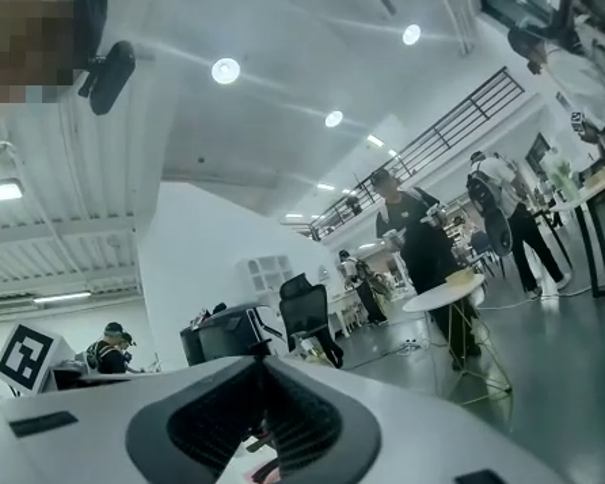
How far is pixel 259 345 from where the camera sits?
1587 millimetres

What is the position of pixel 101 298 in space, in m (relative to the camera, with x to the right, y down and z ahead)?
(-4.471, 1.264, 3.118)

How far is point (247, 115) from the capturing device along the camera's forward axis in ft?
15.440

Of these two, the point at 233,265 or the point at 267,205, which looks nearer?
the point at 233,265

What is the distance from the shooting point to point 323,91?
15.562 feet

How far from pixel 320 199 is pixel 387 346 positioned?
6486 mm

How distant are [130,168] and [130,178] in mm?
156

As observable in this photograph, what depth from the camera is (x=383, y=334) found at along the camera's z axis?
10.442ft

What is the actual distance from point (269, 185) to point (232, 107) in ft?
11.010

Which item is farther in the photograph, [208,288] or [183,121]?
[183,121]

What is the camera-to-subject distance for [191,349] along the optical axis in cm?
170.6

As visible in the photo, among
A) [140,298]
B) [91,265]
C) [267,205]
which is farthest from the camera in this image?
[267,205]

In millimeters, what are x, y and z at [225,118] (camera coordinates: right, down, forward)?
(-1819, -3185, 4537)

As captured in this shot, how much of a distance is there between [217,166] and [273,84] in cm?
295.5

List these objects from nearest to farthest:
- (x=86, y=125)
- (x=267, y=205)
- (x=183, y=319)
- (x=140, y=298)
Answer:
(x=86, y=125) → (x=183, y=319) → (x=140, y=298) → (x=267, y=205)

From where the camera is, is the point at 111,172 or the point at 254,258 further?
the point at 254,258

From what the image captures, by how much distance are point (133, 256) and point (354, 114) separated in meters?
6.733

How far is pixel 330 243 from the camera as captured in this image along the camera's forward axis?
7.744 m

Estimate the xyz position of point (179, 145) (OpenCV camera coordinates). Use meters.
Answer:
(-3.212, -2.702, 4.644)

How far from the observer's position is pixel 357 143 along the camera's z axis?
658.7cm

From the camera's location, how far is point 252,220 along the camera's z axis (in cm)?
422.0

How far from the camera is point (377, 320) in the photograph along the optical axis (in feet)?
13.611

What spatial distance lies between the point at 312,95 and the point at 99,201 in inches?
207.17
